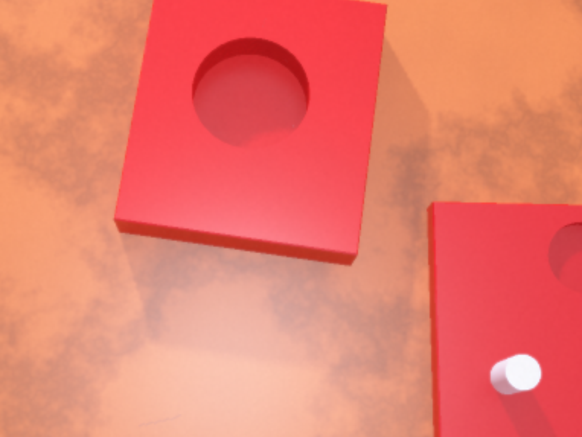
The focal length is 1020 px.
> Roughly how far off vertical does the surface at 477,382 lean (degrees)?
about 90 deg
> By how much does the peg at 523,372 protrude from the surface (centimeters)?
about 1.8 cm
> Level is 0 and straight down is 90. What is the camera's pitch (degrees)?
about 76 deg
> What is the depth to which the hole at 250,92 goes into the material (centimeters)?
about 1.4 cm
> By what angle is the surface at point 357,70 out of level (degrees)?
about 0 deg
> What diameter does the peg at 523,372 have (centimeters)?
about 1.0 cm
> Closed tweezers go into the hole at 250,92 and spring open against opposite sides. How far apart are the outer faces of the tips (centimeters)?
about 3.8 cm
